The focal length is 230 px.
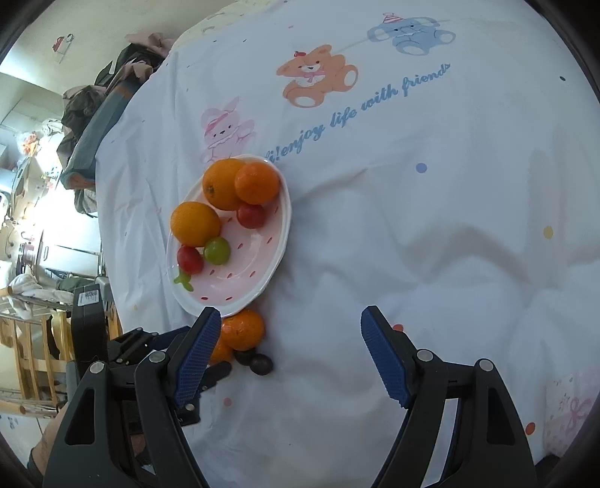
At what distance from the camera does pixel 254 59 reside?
32.0 centimetres

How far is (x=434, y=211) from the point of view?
0.514 feet

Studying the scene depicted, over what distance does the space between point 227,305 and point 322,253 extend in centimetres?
11.0

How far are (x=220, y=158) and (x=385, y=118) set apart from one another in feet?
0.760

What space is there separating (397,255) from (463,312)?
0.072 meters

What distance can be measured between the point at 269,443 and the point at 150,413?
0.195m

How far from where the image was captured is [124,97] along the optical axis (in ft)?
1.743

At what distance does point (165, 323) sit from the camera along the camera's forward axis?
280mm

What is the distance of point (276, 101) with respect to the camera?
27.0cm

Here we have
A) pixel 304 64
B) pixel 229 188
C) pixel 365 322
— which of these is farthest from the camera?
pixel 304 64

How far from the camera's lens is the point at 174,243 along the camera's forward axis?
29.8 cm

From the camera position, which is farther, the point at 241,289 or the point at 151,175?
the point at 151,175

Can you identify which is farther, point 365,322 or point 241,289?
point 241,289

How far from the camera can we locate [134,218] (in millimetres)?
388

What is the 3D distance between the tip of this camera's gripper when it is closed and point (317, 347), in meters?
0.076

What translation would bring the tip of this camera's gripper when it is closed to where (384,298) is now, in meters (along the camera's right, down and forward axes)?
(0.072, 0.001, 0.040)

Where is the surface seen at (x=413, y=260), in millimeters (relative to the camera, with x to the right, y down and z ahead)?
(95, 8, 163)

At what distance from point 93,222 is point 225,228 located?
2.720 m

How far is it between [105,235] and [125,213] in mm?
83

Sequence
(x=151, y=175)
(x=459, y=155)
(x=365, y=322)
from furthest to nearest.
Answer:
(x=151, y=175)
(x=459, y=155)
(x=365, y=322)

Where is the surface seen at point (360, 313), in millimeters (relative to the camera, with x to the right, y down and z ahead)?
(56, 51, 176)

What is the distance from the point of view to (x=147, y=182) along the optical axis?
15.25 inches

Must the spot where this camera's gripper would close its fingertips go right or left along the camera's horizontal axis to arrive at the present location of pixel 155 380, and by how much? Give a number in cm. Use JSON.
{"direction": "left", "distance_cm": 4.7}

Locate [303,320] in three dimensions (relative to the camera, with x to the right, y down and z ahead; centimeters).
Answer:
(1.1, 6.3, 19.9)

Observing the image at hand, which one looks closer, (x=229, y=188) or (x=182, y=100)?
(x=229, y=188)

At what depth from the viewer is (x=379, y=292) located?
172mm

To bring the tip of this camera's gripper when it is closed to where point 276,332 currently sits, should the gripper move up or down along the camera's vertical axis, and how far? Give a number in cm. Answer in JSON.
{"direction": "down", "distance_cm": 4.2}
